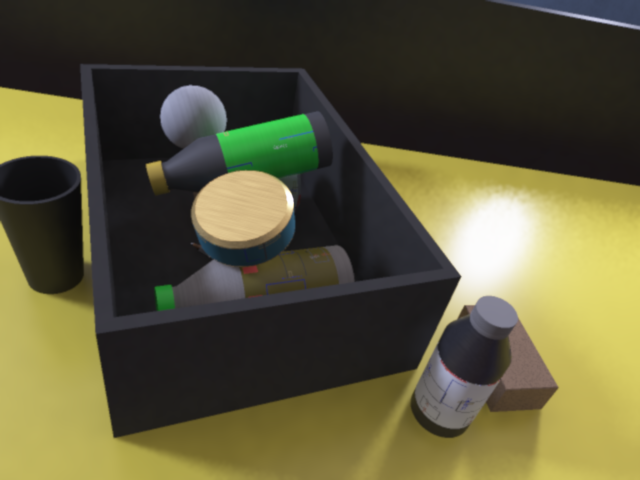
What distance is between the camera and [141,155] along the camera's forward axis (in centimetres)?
64.3

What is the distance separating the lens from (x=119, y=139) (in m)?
0.619

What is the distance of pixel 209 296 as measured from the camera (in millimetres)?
417

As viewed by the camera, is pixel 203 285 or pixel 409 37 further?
pixel 409 37

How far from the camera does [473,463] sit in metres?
0.408

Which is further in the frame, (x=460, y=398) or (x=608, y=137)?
(x=608, y=137)

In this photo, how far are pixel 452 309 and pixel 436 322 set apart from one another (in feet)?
0.390

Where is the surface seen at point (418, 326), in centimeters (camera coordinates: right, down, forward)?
(8.1, 7.1, 42.1)

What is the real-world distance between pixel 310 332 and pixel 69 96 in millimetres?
715

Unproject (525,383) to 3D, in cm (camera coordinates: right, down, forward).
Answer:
(17.4, 12.2, 43.4)

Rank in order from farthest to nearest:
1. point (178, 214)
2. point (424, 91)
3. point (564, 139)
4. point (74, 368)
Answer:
point (564, 139) > point (424, 91) > point (178, 214) > point (74, 368)

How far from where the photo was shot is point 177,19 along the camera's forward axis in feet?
2.573

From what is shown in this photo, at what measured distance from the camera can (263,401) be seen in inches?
16.31

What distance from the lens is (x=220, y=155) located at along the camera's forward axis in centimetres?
46.5

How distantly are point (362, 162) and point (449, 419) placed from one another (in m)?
0.248

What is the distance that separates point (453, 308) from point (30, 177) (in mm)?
421

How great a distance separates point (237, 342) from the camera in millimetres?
351
